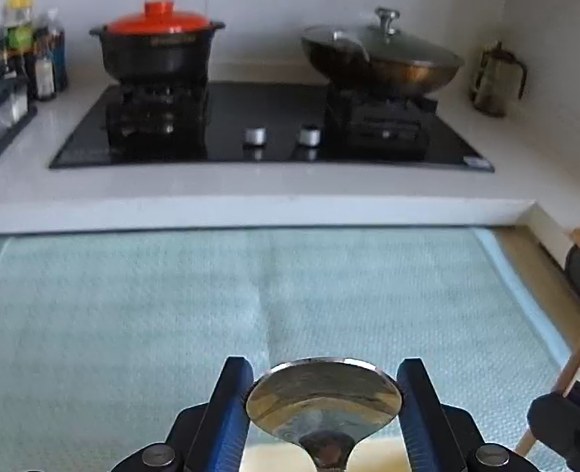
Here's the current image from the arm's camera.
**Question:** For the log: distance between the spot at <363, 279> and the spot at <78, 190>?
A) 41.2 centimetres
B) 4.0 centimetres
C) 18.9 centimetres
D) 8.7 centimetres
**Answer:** A) 41.2 centimetres

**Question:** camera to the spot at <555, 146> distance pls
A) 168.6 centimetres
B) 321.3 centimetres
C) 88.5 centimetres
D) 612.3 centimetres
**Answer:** C) 88.5 centimetres

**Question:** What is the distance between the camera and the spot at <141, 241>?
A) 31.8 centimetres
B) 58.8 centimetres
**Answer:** B) 58.8 centimetres

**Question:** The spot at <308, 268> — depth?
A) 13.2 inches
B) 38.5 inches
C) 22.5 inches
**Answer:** C) 22.5 inches

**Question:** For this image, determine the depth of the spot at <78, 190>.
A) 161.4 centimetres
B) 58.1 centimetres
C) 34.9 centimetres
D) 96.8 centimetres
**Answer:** B) 58.1 centimetres

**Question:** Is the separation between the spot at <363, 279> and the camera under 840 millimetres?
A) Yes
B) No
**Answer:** A) Yes

